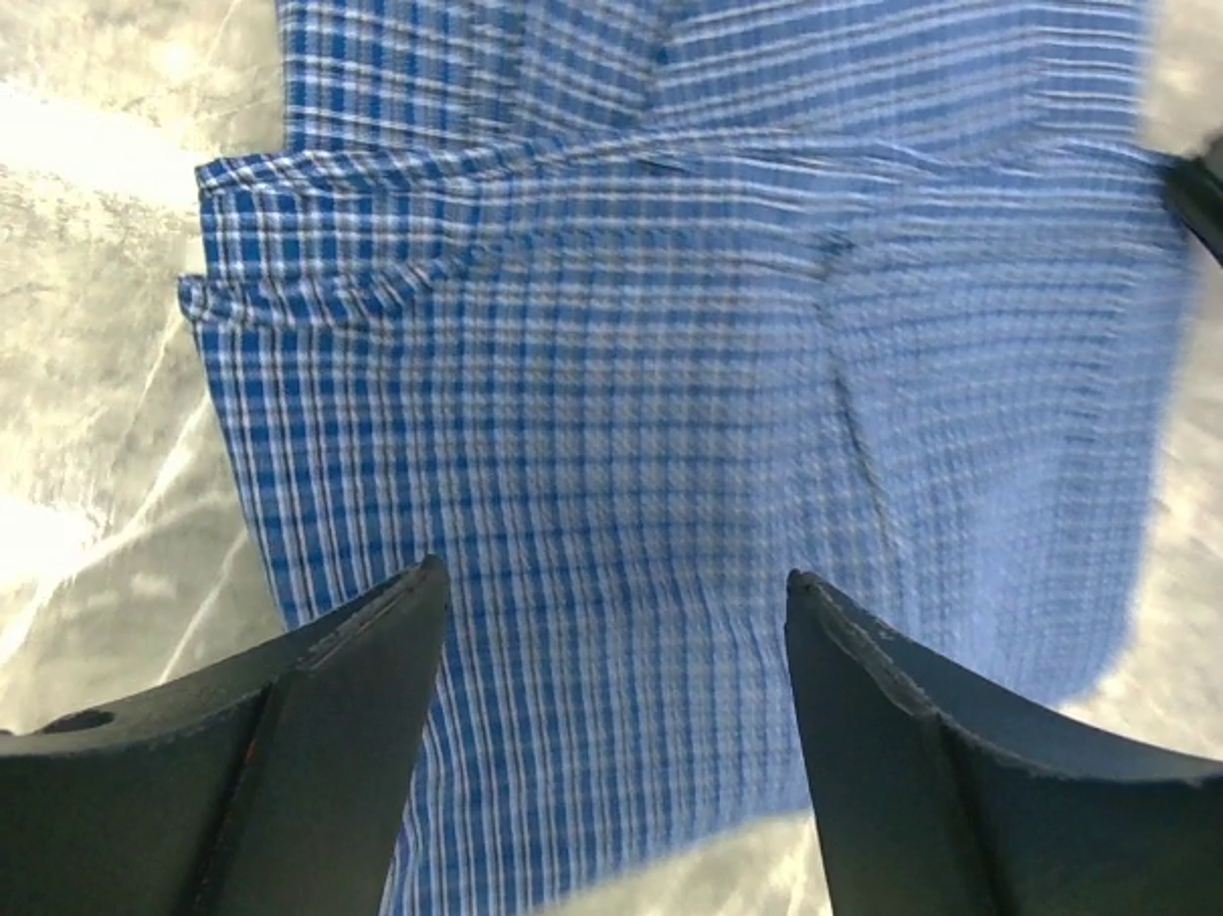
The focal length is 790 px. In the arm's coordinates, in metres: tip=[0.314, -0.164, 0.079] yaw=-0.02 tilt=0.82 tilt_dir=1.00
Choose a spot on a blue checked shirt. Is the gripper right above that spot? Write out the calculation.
Blue checked shirt: at (635, 308)
Going straight down, the gripper lands at: (518, 524)
Offset right in the picture ≈ 0.030 m
Offset up in the picture ≈ 0.052 m
Picture right, in the arm's axes = (cos(yaw), sin(yaw)) = (cos(-0.02), sin(-0.02)) = (1.000, -0.020)
Picture up, in the arm's axes = (-sin(yaw), cos(yaw)) = (0.020, 1.000)
Move = offset right * picture right + offset up * picture up = 0.030 * (1.000, -0.020) + 0.052 * (0.020, 1.000) = (0.031, 0.051) m
Goal = tip + move = (0.314, -0.164) + (0.031, 0.051) = (0.345, -0.113) m
Length of the move = sqrt(0.031^2 + 0.051^2) = 0.060 m
Lined up (within 0.02 m)? 0.060 >= 0.02, so no
